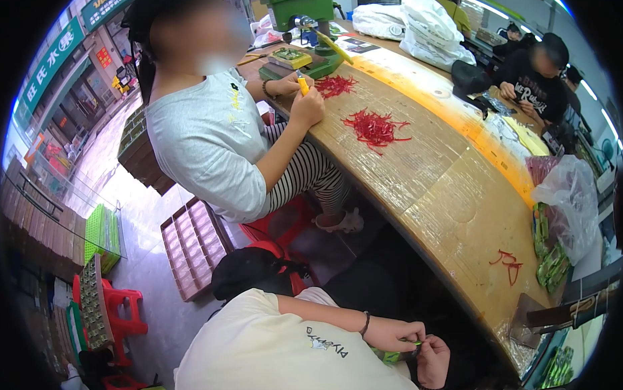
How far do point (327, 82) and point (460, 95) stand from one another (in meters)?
0.46

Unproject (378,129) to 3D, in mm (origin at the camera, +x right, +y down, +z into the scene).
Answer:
(153, -152, 445)

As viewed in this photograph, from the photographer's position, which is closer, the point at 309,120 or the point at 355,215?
the point at 309,120

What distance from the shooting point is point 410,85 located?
54.5 cm

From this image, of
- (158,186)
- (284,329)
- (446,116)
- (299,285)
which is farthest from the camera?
(158,186)

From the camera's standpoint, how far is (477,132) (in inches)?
16.65

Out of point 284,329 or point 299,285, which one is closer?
point 284,329

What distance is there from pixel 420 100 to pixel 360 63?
0.29 m

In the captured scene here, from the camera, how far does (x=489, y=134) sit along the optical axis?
417 millimetres

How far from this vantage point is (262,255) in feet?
2.26

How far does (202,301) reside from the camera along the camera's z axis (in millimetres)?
1078

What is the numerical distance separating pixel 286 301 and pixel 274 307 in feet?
0.09

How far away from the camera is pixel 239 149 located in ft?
1.45

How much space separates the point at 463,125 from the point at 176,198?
203.6 cm

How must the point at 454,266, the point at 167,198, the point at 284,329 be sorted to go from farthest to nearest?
the point at 167,198, the point at 454,266, the point at 284,329

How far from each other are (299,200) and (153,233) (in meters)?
1.41

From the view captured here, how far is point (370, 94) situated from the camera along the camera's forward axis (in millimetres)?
535

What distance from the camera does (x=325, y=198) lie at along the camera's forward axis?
82.4 centimetres

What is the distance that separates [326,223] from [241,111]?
2.138 ft

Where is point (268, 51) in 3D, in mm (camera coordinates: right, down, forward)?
(-215, -710, 820)

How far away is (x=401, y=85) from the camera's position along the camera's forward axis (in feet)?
1.80

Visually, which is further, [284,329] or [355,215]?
[355,215]

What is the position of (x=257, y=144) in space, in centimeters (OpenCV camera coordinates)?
(-13.2, -12.4, 48.4)
